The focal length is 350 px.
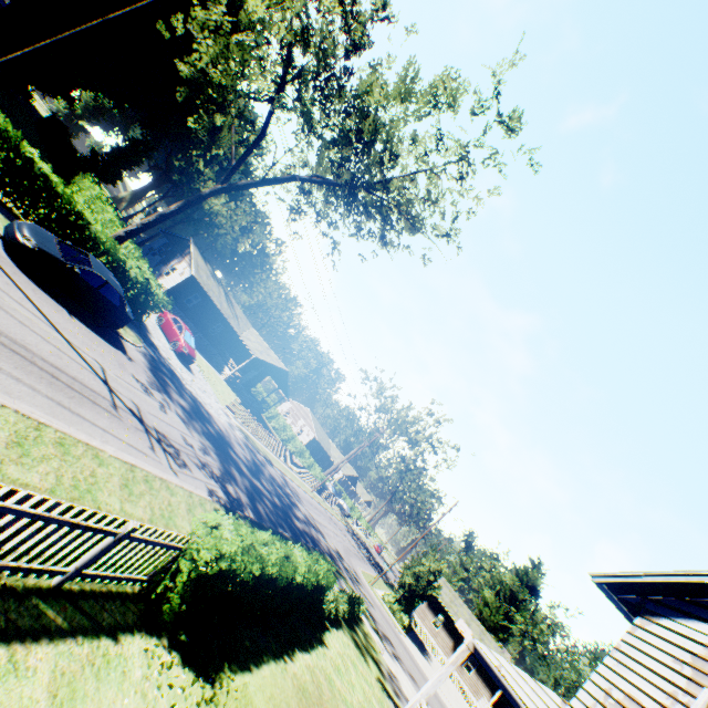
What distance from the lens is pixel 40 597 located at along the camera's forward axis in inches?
193

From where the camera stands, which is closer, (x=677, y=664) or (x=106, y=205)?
(x=677, y=664)

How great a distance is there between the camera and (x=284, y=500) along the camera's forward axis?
81.9 ft

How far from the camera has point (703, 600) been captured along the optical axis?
24.7 feet

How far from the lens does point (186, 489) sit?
37.0 feet

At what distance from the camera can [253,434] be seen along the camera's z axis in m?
32.6

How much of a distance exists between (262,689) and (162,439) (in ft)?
26.3

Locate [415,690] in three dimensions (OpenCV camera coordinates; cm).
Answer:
(366, 2009, 2111)

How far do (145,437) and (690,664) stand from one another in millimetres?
14313

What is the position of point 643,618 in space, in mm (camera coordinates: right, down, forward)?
(6665, 6104, 8156)

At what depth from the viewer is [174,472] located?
11.6m

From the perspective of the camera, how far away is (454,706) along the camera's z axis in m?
30.2

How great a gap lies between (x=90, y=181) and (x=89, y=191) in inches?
93.9

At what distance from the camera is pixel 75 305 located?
13969 millimetres

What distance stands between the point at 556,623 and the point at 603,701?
76.2 metres

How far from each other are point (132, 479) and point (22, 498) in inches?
205

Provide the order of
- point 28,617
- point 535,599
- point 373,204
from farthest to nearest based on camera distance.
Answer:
point 535,599
point 373,204
point 28,617

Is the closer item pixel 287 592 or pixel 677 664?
pixel 677 664

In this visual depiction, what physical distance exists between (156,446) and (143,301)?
11173 mm

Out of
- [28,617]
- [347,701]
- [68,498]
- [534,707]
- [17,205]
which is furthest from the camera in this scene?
[17,205]

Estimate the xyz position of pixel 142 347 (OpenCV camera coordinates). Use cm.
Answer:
(-1101, -32, 1841)

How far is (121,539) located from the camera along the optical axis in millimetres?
5434
